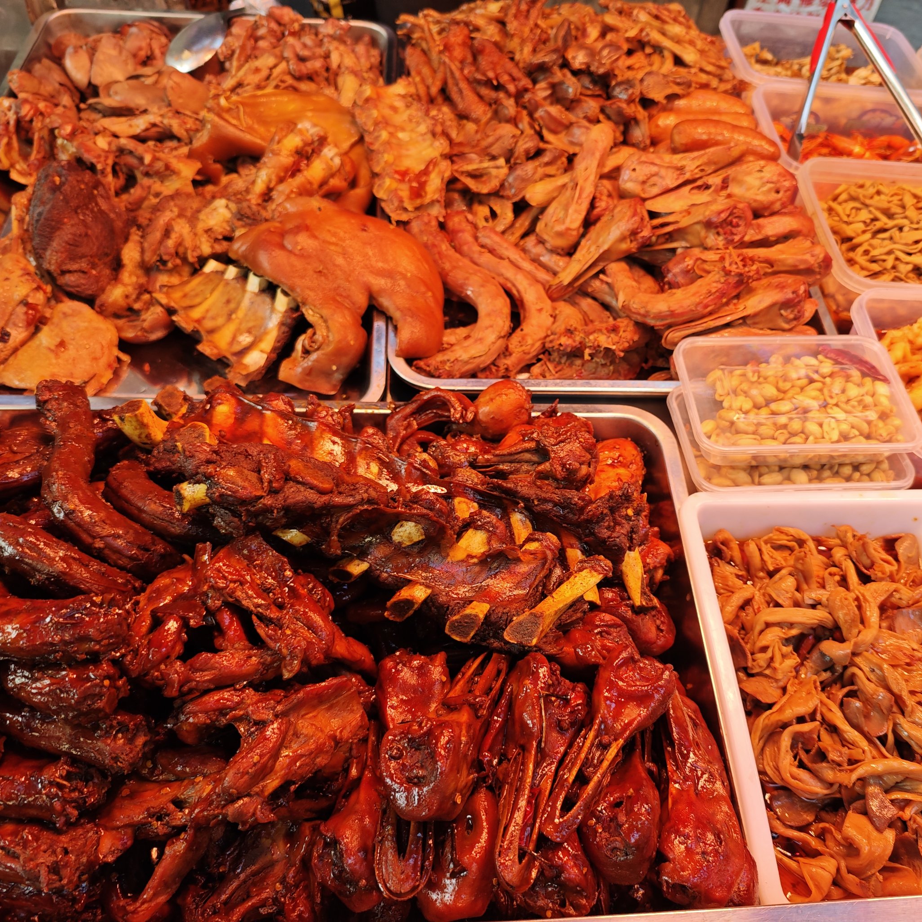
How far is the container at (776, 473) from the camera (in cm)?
65.4
